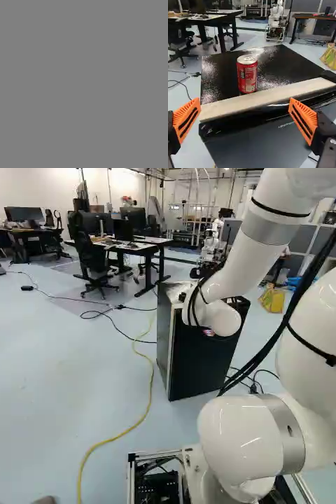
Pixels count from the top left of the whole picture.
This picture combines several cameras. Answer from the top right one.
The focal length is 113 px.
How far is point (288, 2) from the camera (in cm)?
282.3
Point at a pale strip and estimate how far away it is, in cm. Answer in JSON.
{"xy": [270, 98], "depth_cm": 32.2}
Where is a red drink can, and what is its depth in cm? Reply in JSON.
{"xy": [247, 74], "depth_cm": 30.0}
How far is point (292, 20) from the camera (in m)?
3.082
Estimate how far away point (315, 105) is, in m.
0.325
